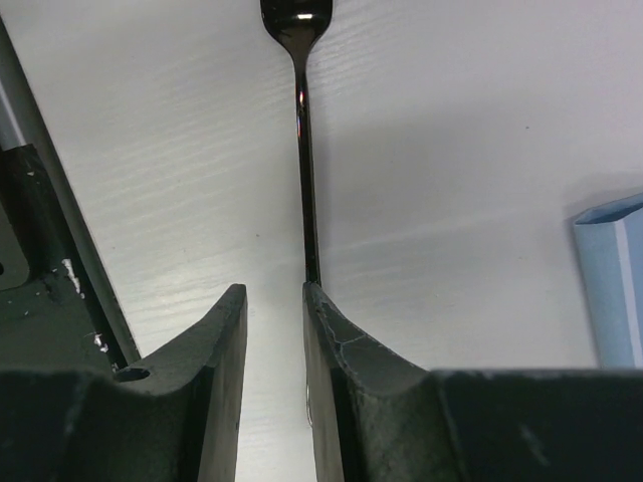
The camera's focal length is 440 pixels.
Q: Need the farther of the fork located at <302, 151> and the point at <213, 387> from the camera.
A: The fork located at <302, 151>.
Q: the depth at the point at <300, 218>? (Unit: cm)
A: 16.3 centimeters.
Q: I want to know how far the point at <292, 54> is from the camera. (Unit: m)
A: 0.145 meters.
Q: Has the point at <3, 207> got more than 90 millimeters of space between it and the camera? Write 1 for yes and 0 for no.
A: 1
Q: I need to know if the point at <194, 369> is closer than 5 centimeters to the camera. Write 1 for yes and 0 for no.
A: 0
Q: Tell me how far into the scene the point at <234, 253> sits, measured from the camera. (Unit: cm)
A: 16.8 centimeters.
